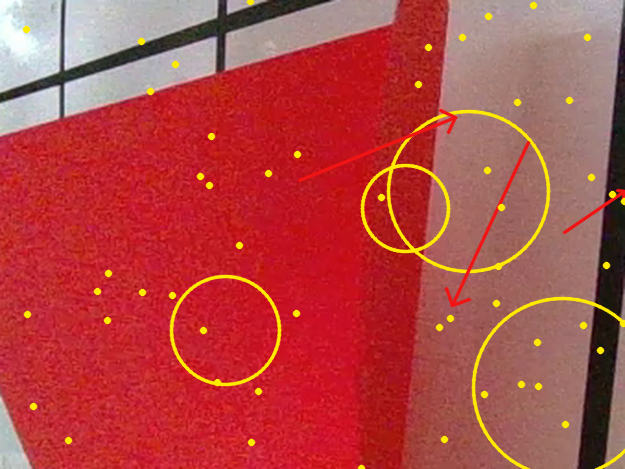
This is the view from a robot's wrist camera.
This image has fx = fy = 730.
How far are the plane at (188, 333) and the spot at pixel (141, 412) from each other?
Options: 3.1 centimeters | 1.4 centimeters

1.4 centimeters

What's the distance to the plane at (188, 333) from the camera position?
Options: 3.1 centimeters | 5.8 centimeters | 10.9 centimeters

10.9 centimeters

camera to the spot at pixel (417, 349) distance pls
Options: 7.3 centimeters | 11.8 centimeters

11.8 centimeters

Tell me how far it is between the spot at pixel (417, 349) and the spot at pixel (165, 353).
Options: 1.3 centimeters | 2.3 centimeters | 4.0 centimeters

4.0 centimeters

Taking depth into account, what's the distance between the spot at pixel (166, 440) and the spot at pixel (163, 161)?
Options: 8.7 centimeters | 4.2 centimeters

4.2 centimeters

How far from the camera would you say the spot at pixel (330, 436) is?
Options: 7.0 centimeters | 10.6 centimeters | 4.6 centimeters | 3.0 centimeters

10.6 centimeters

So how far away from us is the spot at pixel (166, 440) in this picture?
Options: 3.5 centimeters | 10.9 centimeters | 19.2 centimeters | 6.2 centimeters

10.9 centimeters

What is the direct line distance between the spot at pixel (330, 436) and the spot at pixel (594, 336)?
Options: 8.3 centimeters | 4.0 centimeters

4.0 centimeters

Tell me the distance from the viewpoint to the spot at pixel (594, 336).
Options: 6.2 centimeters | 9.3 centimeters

9.3 centimeters

